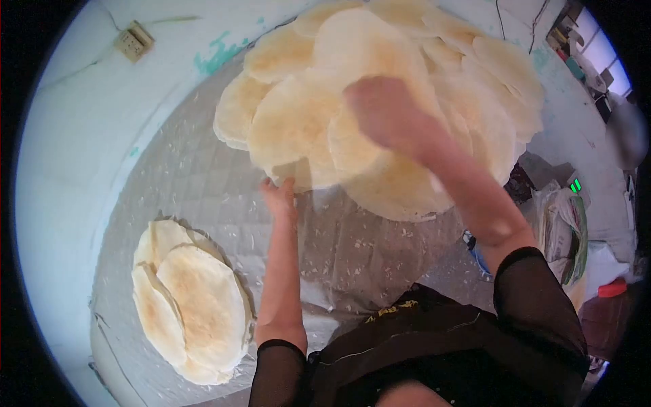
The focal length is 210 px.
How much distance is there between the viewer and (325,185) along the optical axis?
0.476 meters

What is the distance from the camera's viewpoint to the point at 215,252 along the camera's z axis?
47.6 cm

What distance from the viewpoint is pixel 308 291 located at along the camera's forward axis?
444 millimetres

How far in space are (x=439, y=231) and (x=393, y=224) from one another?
0.113 meters

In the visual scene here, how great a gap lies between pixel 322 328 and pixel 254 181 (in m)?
0.398

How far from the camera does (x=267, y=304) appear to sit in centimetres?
29.3

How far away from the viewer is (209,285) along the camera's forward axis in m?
0.444

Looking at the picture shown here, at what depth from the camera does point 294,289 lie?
329 millimetres

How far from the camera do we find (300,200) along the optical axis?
0.482 metres

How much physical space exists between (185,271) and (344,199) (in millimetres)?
478

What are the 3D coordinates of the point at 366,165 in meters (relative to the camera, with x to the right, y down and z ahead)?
(0.074, -0.089, 0.467)

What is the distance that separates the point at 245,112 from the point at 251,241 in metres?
0.366

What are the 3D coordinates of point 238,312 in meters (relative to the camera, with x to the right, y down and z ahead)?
(-0.227, 0.258, 0.411)

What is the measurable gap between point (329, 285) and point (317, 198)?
7.82 inches

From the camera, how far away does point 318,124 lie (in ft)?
1.643

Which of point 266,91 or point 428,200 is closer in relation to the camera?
point 428,200

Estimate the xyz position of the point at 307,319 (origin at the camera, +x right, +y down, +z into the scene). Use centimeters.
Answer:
(-6.1, 26.9, 43.0)

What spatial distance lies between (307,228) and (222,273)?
0.831ft

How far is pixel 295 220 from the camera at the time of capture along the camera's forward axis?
14.81 inches
